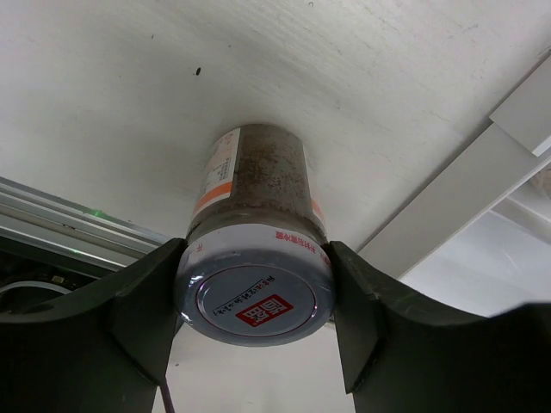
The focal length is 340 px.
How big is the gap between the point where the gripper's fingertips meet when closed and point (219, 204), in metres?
0.03

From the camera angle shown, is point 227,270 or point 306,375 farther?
point 306,375

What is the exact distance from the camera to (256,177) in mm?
138

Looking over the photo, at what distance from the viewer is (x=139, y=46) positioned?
15.7 centimetres

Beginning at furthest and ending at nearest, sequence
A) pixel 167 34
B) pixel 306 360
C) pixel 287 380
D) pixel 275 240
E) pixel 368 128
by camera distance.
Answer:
pixel 287 380, pixel 306 360, pixel 368 128, pixel 167 34, pixel 275 240

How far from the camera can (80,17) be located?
14.9 centimetres

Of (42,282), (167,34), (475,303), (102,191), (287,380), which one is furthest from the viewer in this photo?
(287,380)

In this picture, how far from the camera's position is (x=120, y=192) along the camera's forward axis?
209 millimetres

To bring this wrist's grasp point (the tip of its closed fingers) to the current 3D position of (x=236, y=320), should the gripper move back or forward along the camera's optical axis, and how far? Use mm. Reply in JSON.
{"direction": "back", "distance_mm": 19}

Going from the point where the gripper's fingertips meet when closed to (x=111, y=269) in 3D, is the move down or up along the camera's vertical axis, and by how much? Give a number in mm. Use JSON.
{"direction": "down", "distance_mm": 28}

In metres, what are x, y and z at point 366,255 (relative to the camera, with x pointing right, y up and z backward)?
(0.067, -0.031, -0.231)

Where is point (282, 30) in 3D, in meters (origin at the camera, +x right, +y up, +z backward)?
(0.006, 0.082, -0.153)

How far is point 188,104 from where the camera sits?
6.88 inches

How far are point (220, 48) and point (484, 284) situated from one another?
25.6 centimetres

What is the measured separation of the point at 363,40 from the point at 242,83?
6.1cm

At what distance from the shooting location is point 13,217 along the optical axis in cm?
23.2

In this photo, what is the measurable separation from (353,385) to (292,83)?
0.14 meters

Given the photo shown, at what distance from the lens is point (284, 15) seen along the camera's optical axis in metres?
0.15

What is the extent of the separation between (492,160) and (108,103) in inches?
7.75

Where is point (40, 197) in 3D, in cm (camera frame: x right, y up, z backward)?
(-14.9, 0.8, -21.7)

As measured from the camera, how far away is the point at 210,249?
112mm

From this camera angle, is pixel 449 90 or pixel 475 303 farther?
pixel 475 303

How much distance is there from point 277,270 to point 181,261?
0.03 meters

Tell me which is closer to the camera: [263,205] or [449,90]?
[263,205]

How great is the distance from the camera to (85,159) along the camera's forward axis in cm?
19.4

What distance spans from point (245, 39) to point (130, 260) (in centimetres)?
17.7

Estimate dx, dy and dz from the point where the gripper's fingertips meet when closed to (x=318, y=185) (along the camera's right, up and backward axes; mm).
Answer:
(35, 32, -58)
